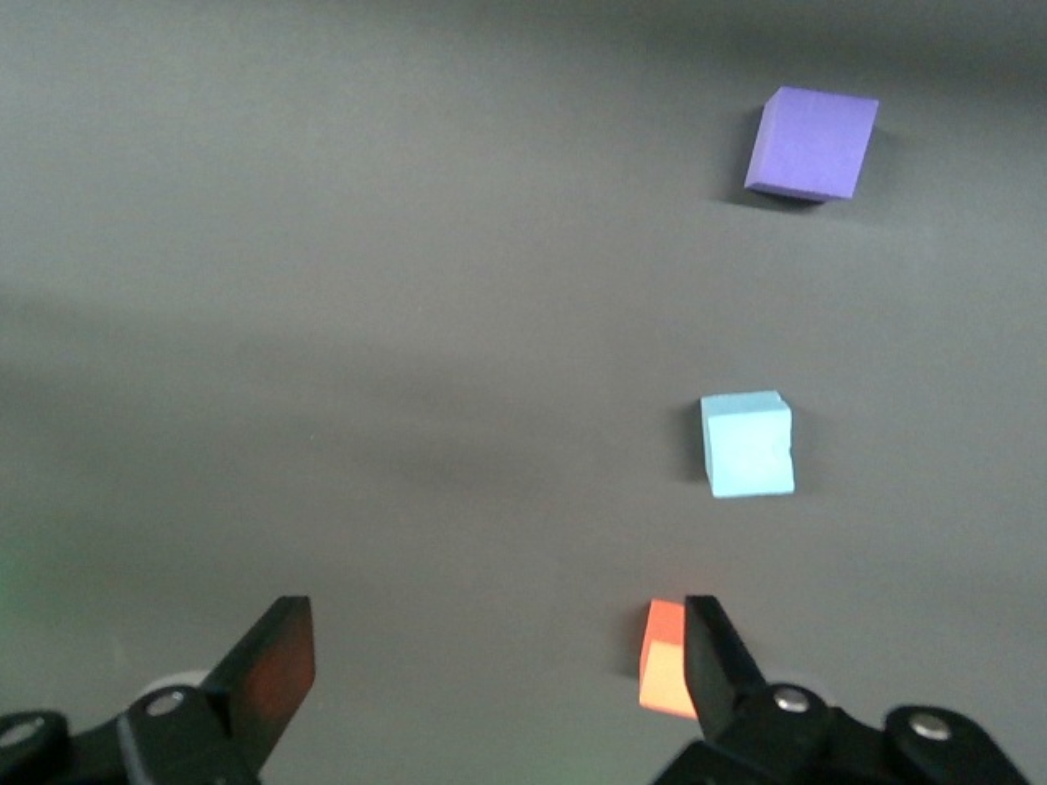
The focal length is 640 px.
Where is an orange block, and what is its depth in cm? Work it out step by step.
Pixel: (663, 687)
Edges: (668, 602), (668, 712)
Apparent span = 712 - 602 = 110 px
True span ≈ 8.7 cm
Depth = focal length × true span / apparent span = 640 × 8.7 / 110 = 50.6 cm
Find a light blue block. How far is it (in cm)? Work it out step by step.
Pixel: (746, 426)
Edges: (744, 392), (752, 494)
Apparent span = √((752 - 744)² + (494 - 392)²) = 102 px
True span ≈ 7.9 cm
Depth = focal length × true span / apparent span = 640 × 7.9 / 102 = 49.6 cm
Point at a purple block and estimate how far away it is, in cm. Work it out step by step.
Pixel: (812, 139)
Edges: (760, 131), (863, 157)
Apparent span = √((863 - 760)² + (157 - 131)²) = 106 px
True span ≈ 6.7 cm
Depth = focal length × true span / apparent span = 640 × 6.7 / 106 = 40.5 cm
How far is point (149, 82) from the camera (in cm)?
53.2
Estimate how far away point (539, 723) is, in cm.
61.2
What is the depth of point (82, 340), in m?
0.602
